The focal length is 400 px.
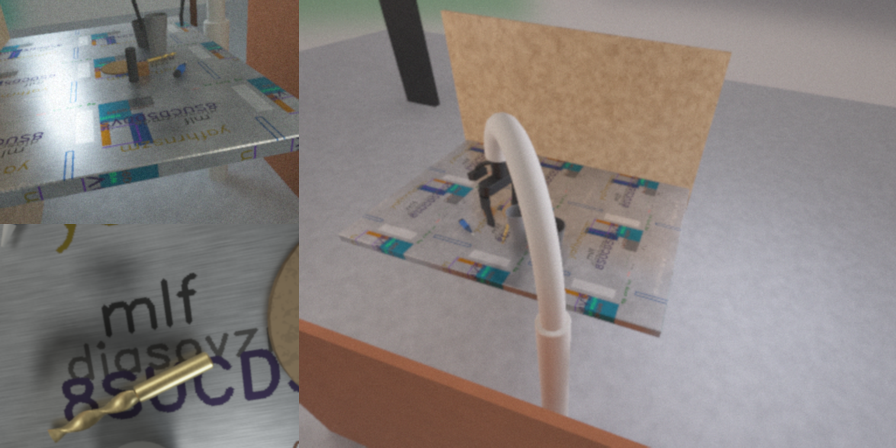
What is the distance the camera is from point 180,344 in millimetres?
205

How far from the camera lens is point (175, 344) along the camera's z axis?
20.5 cm

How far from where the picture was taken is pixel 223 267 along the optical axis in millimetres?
201

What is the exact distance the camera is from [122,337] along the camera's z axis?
0.202 meters

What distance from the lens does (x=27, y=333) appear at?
0.646 ft

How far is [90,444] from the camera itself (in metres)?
0.209
